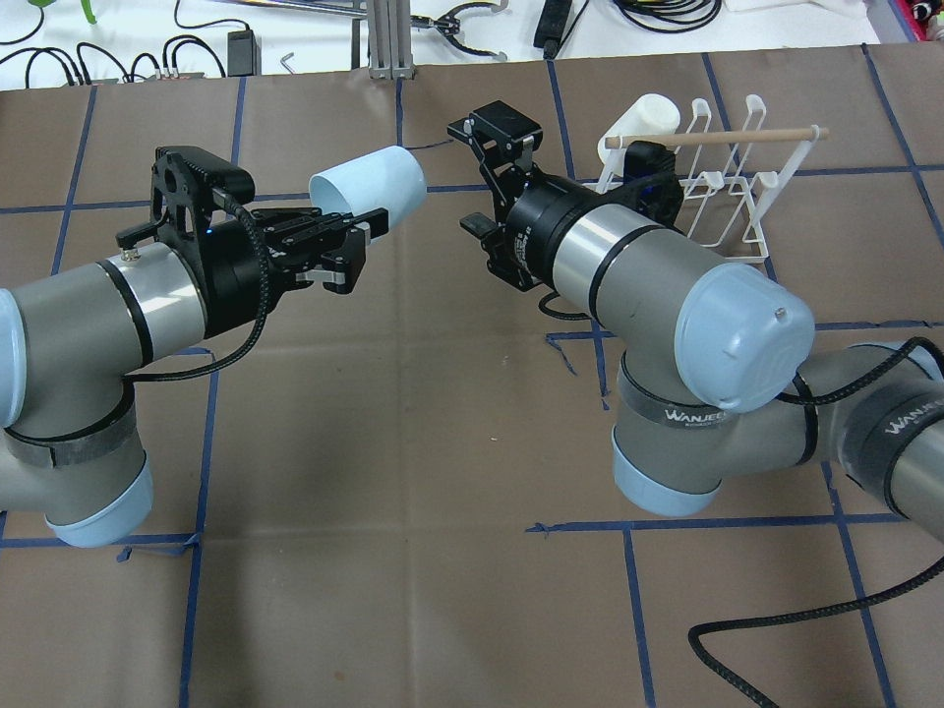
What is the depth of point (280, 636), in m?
0.75
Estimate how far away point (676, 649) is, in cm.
72.0
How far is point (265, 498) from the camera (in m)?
0.81
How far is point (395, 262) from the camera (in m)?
0.93
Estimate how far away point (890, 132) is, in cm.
98.3
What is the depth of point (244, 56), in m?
1.21
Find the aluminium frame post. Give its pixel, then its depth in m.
(390, 57), 1.029 m
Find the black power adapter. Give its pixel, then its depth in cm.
(244, 47), 121.6 cm
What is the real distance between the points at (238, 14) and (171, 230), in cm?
98.0
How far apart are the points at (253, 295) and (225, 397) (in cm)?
41.8
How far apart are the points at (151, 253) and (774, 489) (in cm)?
71.6
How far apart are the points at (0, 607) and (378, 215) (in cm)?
62.5
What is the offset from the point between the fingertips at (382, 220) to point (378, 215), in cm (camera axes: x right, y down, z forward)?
-0.3, -0.1, -1.4
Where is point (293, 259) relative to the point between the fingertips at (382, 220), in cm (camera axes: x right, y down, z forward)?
-6.4, 4.4, -8.1
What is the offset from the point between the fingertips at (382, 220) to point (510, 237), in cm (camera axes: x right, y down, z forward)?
9.6, 2.6, -7.1
